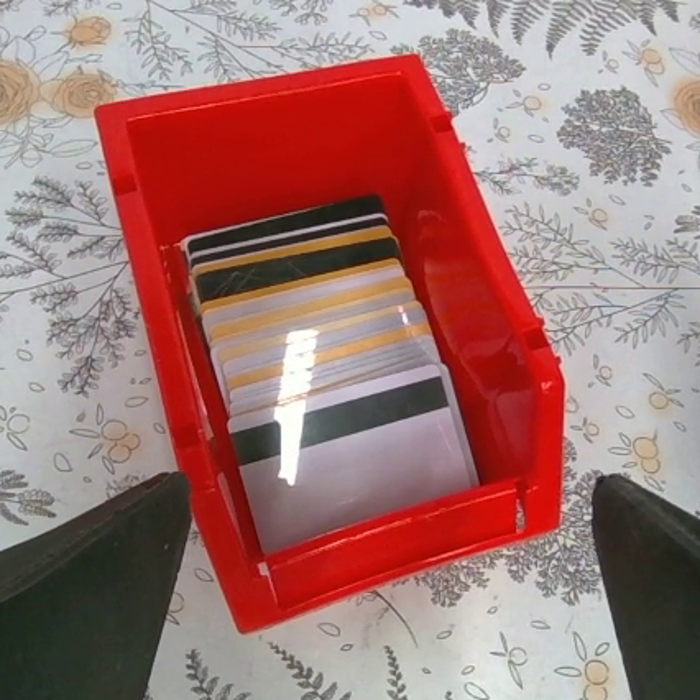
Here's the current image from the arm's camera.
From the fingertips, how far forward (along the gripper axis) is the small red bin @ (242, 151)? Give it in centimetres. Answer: Approx. 16.0 centimetres.
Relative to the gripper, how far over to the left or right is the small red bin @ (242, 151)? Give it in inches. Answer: That's 2.3 inches to the left.
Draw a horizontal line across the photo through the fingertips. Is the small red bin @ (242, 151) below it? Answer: No.
